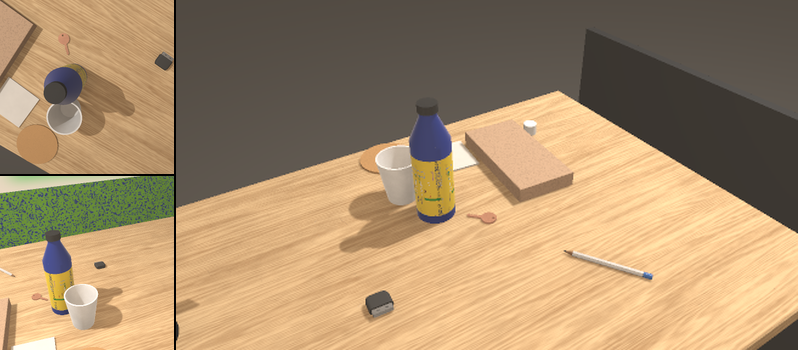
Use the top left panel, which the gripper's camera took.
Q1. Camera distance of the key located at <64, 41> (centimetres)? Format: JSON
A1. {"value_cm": 46.3}

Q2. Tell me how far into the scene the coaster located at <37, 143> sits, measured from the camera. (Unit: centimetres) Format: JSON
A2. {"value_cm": 50.5}

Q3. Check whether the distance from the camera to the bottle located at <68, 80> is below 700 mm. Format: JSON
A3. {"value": true}

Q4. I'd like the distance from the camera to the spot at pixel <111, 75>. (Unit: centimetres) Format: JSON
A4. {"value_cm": 47.1}

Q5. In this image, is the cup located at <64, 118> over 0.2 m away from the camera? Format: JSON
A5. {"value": true}

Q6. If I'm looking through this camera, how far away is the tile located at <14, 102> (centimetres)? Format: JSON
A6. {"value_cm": 49.3}

